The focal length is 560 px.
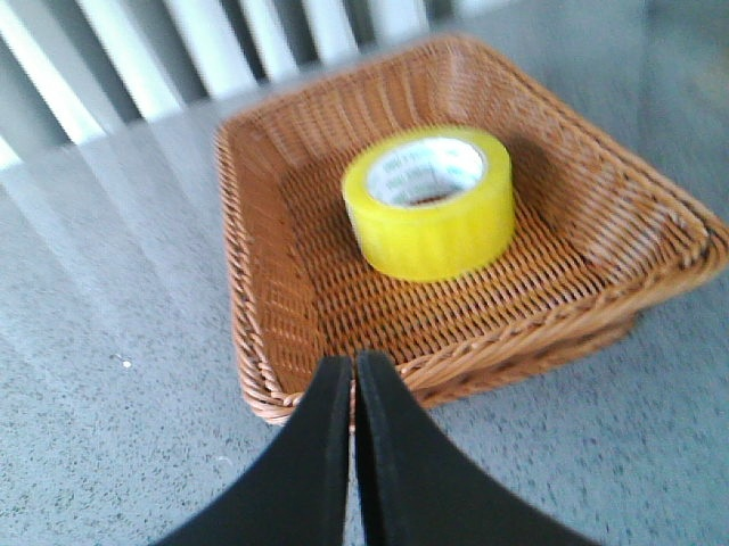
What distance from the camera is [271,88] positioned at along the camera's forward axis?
705 millimetres

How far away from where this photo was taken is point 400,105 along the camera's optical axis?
0.52 metres

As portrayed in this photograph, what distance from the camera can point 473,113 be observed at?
48.7 centimetres

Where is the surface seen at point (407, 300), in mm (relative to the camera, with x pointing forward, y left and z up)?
(351, -26, -33)

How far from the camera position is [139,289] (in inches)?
17.53

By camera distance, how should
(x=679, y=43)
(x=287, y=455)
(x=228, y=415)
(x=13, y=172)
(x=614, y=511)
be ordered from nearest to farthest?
(x=287, y=455), (x=614, y=511), (x=228, y=415), (x=679, y=43), (x=13, y=172)

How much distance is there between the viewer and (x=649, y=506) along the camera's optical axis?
242 millimetres

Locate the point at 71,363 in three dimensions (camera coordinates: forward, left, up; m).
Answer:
(0.398, 0.208, -0.082)

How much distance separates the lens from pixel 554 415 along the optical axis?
28.3 centimetres

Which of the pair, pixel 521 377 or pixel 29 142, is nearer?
pixel 521 377

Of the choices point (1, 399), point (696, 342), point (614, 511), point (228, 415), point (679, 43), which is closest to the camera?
point (614, 511)

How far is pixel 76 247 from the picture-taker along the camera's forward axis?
0.52 m

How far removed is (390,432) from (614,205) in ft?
0.94

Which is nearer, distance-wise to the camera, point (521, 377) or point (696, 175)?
point (521, 377)

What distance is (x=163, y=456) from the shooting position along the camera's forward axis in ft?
1.04

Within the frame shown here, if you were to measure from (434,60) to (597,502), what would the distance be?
386 mm

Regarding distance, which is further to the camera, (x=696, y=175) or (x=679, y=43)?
(x=679, y=43)

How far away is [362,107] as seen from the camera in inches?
20.05

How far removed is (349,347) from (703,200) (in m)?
0.26

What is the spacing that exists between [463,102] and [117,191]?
0.36 meters

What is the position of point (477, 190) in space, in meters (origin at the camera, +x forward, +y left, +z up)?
(0.340, -0.069, 0.035)

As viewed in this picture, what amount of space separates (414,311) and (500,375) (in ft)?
0.23

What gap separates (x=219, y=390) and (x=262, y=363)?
9.9 cm
